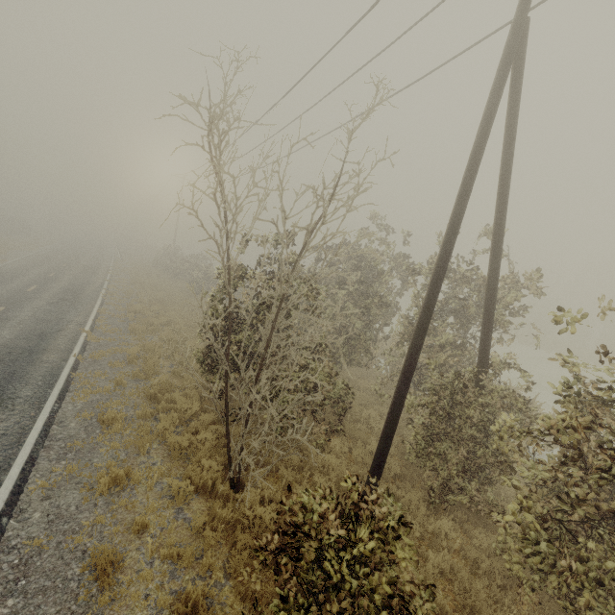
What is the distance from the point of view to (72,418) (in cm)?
844

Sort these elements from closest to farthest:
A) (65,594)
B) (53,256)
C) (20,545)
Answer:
1. (65,594)
2. (20,545)
3. (53,256)

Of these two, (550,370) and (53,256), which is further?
(53,256)

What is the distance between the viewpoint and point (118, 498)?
6.34 meters

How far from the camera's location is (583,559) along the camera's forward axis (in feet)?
12.7

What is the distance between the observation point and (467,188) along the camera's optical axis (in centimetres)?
599

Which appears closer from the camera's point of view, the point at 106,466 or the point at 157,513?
the point at 157,513

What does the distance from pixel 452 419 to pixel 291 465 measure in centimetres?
437

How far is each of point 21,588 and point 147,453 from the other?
3.22 meters

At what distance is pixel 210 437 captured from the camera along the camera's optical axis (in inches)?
323

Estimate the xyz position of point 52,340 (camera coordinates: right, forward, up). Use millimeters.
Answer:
(-10436, 12578, -1356)

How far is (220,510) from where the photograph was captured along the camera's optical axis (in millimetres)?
6133

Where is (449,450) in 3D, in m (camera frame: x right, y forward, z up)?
(3.38, 7.32, -3.40)

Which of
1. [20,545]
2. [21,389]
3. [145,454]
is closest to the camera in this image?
[20,545]

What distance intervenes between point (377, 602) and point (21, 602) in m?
5.07

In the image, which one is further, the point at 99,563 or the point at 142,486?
the point at 142,486

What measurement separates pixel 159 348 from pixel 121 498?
8803mm

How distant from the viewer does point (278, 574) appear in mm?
4402

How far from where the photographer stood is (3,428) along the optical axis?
7367 millimetres

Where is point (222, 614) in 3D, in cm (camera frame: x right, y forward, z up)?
(-129, 465, -465)

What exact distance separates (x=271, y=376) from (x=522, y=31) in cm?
824
